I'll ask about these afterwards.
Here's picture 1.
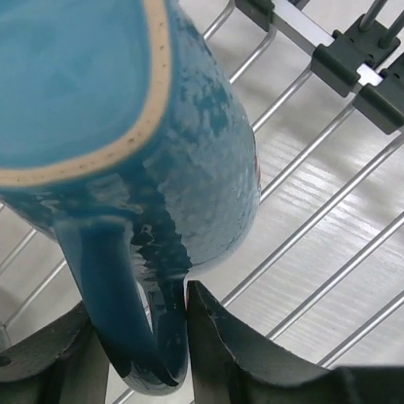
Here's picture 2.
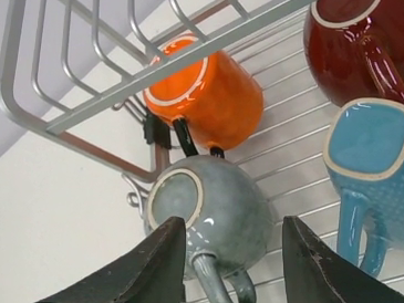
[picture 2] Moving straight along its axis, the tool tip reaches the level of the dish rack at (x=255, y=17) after 0.139 m.
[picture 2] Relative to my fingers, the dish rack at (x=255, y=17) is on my right.
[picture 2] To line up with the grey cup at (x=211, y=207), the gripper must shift left.
